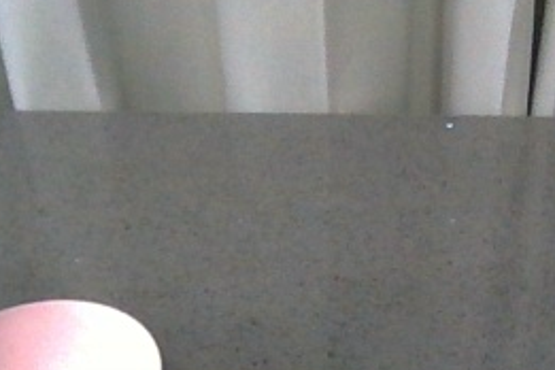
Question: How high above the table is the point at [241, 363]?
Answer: 0.0 centimeters

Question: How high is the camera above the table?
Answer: 30.7 centimeters

